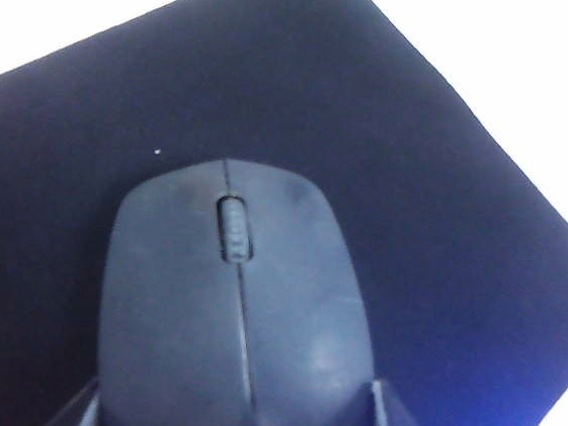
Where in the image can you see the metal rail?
metal rail not visible
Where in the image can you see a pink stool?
not in view
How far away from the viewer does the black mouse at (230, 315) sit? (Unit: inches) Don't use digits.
four inches
